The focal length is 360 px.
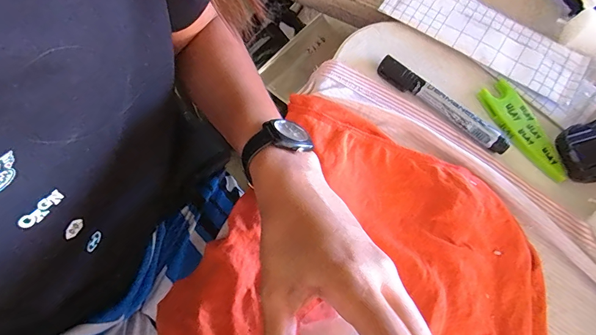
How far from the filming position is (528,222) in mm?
307

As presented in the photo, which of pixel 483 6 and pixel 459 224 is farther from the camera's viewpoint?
pixel 483 6

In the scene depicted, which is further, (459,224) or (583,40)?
(583,40)

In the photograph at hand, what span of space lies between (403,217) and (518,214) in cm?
10.1

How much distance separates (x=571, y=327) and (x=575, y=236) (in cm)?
7.4

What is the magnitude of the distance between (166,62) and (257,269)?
17.6 cm

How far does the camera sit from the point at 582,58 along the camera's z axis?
0.353 m

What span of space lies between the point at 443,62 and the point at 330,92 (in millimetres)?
121

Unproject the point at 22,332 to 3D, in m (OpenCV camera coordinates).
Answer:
(-0.262, 0.157, 0.340)

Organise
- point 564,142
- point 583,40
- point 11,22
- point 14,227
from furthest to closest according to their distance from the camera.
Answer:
point 583,40 → point 564,142 → point 14,227 → point 11,22

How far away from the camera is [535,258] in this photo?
287mm

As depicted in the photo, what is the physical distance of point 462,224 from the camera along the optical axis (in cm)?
29.1

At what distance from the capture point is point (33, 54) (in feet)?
0.554

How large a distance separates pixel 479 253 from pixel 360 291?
0.170 metres

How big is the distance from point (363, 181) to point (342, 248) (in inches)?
5.27

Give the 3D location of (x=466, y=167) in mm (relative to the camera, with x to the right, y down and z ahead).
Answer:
(145, 0, 308)

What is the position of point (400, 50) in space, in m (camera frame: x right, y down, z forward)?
(0.103, -0.117, 0.358)

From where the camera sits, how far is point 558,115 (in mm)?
342

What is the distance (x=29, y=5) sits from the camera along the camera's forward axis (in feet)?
0.529

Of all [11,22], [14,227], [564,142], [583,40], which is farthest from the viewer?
[583,40]

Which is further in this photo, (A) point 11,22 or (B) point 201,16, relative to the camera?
(B) point 201,16

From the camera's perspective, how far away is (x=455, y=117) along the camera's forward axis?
32.6 cm

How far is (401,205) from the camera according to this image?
0.304 m
